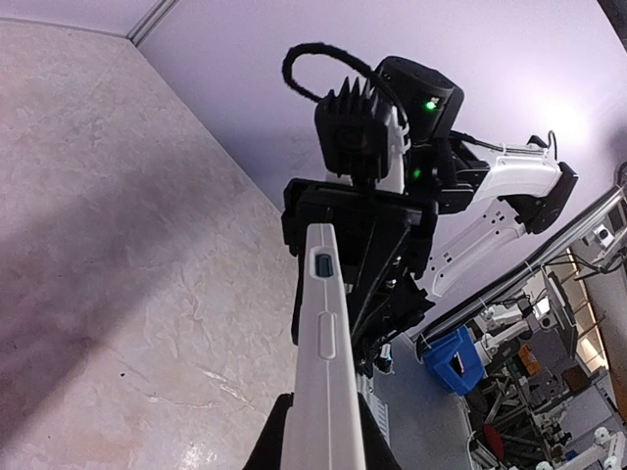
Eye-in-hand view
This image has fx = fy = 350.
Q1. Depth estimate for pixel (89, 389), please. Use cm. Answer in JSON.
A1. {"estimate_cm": 18.7}

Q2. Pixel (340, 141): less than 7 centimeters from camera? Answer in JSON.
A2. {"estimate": false}

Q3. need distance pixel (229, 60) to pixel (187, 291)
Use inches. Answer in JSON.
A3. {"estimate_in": 21.1}

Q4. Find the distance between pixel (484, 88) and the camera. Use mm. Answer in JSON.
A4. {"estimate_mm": 613}

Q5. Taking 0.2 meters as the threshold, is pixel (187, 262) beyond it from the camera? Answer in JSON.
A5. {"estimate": true}

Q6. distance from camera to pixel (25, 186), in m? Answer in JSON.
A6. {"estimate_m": 0.227}

